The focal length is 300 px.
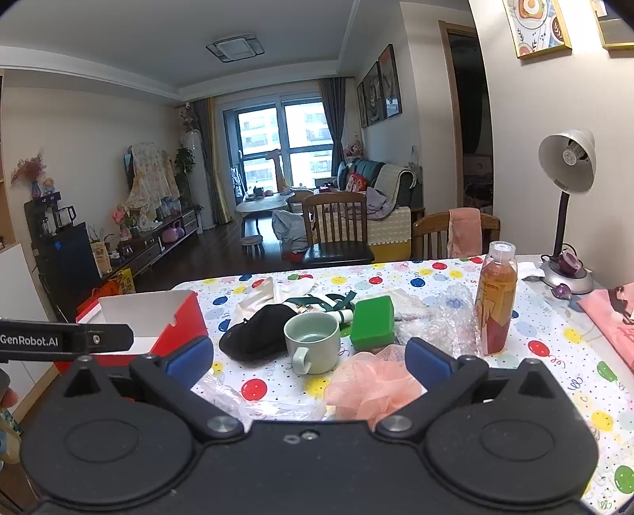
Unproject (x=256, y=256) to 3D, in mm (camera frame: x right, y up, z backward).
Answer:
(-600, 160, -3250)

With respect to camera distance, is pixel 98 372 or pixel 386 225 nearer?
pixel 98 372

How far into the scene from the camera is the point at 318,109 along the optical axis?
4.577m

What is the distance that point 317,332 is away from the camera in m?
0.493

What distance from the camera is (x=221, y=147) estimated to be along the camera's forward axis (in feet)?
15.302

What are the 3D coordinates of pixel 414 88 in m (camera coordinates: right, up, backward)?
(0.780, 1.372, -1.830)

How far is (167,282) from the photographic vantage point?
9.318 ft

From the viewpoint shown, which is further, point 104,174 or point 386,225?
point 104,174

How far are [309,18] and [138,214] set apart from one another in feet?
9.729

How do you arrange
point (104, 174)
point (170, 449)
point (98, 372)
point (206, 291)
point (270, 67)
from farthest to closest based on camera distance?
point (270, 67) > point (104, 174) > point (206, 291) > point (98, 372) > point (170, 449)

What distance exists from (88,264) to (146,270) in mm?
1151

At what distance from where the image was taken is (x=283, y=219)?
2.765 metres

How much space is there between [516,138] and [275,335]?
1147 mm

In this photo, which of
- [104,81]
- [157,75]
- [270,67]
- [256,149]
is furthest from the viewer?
[256,149]

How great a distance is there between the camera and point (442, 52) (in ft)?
5.412

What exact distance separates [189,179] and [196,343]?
491.1 centimetres

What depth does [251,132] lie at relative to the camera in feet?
15.716

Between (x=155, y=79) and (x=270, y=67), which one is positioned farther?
(x=270, y=67)

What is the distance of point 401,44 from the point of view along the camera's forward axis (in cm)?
177.8

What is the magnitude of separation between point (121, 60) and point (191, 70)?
1.254m

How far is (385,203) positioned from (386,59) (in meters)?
1.522

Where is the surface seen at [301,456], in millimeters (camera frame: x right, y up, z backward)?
(-2, -37, -51)

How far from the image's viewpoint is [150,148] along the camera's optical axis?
340.1 centimetres
